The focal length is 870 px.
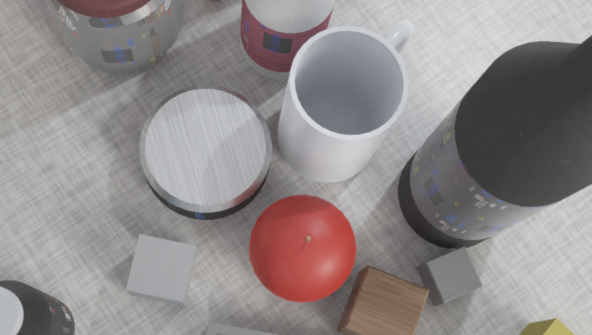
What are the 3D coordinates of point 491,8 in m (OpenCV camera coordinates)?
(0.142, -0.116, 0.636)

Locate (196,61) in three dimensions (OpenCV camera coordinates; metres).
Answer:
(-0.069, -0.074, 0.608)

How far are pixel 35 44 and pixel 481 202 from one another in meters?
0.326

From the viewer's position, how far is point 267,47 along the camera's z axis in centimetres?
55.7

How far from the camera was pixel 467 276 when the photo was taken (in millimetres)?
559

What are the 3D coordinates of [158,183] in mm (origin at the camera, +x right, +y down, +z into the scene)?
(-86, 10, 550)

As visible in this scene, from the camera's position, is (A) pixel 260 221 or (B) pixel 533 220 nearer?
(A) pixel 260 221

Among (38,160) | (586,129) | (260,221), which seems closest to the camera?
(586,129)

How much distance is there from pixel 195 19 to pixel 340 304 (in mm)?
222

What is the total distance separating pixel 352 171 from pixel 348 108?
0.052 meters

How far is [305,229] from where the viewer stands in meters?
0.523

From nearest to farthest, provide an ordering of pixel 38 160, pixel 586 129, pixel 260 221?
1. pixel 586 129
2. pixel 260 221
3. pixel 38 160

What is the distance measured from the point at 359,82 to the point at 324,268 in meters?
0.130

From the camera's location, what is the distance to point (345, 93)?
606 mm

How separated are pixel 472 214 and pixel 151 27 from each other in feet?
0.741

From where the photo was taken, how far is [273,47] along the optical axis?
55.3 cm

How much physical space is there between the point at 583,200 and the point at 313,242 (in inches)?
8.22

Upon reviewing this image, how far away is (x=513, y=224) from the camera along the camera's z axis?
0.507m

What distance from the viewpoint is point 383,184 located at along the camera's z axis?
59.8cm

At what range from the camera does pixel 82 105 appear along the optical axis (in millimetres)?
593

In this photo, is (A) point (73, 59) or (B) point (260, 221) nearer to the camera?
(B) point (260, 221)

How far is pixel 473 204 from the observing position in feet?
1.556

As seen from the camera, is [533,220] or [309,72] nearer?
[309,72]
